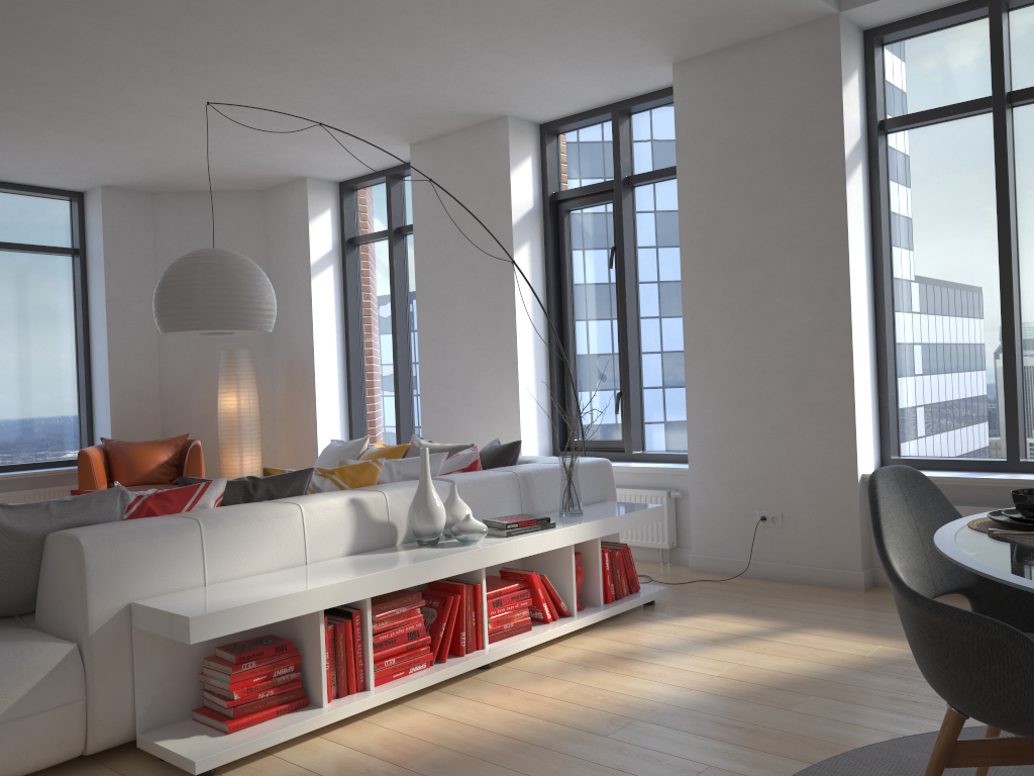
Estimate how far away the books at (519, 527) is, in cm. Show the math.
Endpoints: (487, 530), (555, 522)
Physical size ≈ 30.1 cm
Apparent size = √((555 - 487)² + (530 - 522)²) = 68 px
Focal length ≈ 900 px
Distance = focal length · physical size / apparent size = 900 · 30.1 / 68 = 398.4 cm
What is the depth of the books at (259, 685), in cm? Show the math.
Endpoints: (199, 680), (301, 677)
Physical size ≈ 34.3 cm
Apparent size = √((301 - 199)² + (680 - 677)²) = 102 px
Distance = focal length · physical size / apparent size = 900 · 34.3 / 102 = 302.6 cm
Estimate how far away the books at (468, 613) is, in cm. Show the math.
Endpoints: (449, 579), (472, 652)
Physical size ≈ 31.1 cm
Apparent size = √((472 - 449)² + (652 - 579)²) = 77 px
Distance = focal length · physical size / apparent size = 900 · 31.1 / 77 = 363.5 cm
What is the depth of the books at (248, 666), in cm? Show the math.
Endpoints: (203, 664), (300, 656)
Physical size ≈ 32.7 cm
Apparent size = √((300 - 203)² + (664 - 656)²) = 97 px
Distance = focal length · physical size / apparent size = 900 · 32.7 / 97 = 303.4 cm
